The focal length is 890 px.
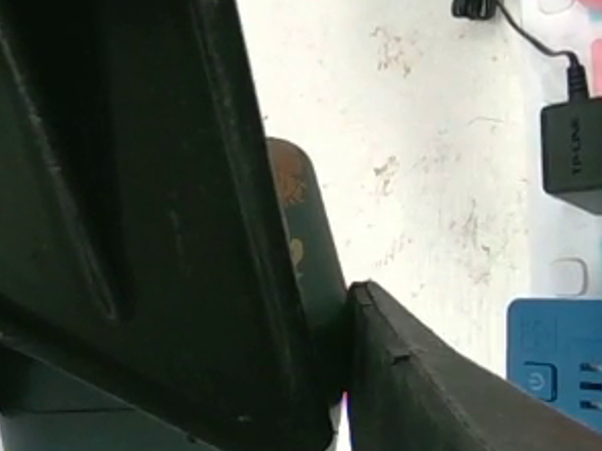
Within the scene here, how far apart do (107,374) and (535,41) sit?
32.2cm

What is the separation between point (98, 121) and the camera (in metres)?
0.105

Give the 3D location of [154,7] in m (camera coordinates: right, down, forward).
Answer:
(-0.017, -0.025, 0.101)

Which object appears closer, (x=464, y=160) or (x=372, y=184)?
(x=464, y=160)

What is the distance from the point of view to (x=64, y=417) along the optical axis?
0.280 feet

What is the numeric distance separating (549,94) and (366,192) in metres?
0.127

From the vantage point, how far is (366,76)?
503 mm

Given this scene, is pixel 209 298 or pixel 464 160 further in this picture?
pixel 464 160

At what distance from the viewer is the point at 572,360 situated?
31.8 cm

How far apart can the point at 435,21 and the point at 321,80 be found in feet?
0.260

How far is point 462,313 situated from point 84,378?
36.5 cm

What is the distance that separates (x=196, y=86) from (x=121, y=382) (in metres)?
0.041

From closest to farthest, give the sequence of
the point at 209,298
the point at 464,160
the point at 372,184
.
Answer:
the point at 209,298 → the point at 464,160 → the point at 372,184

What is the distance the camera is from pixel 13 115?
0.336ft

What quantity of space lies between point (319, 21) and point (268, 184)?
17.19 inches

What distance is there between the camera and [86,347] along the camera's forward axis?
0.106 metres

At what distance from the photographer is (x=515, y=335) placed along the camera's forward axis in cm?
33.2

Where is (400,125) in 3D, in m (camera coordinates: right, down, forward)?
(0.053, -0.054, 0.485)

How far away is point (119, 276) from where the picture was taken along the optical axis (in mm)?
111

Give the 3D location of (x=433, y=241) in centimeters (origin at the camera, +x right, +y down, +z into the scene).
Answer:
(6.6, 0.8, 46.3)

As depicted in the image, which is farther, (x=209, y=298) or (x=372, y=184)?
(x=372, y=184)

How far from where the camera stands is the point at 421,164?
0.473 metres

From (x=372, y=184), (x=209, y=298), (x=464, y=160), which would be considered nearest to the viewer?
(x=209, y=298)
